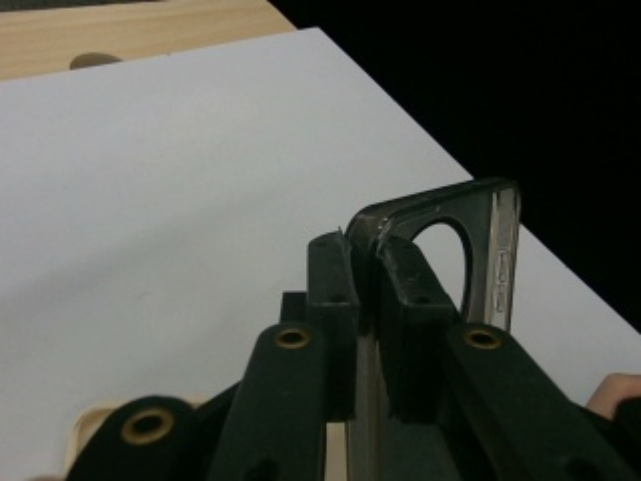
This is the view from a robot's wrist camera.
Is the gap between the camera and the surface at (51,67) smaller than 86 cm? Yes
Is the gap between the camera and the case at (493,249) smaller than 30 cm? Yes
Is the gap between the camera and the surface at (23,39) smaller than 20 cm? No
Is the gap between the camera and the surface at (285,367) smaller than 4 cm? No
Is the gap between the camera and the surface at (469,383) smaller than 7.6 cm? Yes
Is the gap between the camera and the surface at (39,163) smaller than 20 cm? No
